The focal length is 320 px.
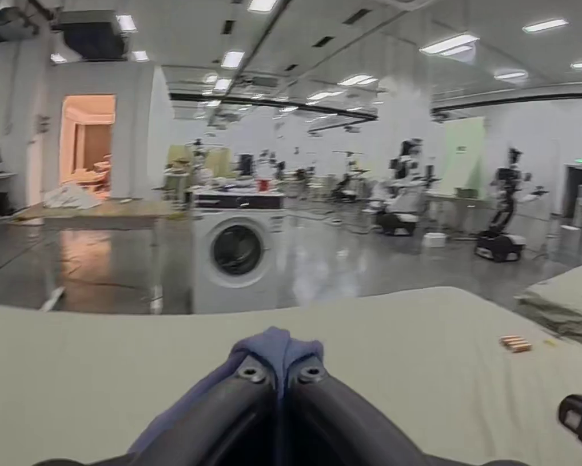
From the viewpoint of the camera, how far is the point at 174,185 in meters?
6.805

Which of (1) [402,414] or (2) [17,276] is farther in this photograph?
(2) [17,276]

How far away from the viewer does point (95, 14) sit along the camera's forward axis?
3925 mm

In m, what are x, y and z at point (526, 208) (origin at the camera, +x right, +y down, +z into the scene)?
(3.708, -0.313, 4.228)

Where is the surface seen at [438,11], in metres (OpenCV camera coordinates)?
(3.715, -5.412, 6.230)

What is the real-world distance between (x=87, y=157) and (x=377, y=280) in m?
6.420

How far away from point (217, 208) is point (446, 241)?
4.232m

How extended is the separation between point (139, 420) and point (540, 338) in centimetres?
117.9

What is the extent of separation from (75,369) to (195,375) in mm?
293

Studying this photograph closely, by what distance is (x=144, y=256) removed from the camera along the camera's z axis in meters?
3.325

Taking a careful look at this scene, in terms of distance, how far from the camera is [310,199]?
27.828 ft

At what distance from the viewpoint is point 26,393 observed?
0.483 m

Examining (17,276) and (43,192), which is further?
(43,192)

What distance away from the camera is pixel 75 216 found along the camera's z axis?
1610 millimetres

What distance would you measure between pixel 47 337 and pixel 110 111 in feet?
22.387

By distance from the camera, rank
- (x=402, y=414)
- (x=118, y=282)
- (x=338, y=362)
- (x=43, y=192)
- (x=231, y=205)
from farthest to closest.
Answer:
(x=43, y=192) → (x=118, y=282) → (x=231, y=205) → (x=338, y=362) → (x=402, y=414)

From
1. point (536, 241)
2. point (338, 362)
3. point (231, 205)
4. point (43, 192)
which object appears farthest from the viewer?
point (43, 192)

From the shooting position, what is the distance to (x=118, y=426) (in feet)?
1.603

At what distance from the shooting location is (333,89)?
27.405 feet

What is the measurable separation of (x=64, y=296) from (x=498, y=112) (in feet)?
38.011

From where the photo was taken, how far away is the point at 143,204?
2141 millimetres

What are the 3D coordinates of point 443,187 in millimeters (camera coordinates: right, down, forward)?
(2859, -819, 5589)

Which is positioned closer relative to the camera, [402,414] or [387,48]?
[402,414]
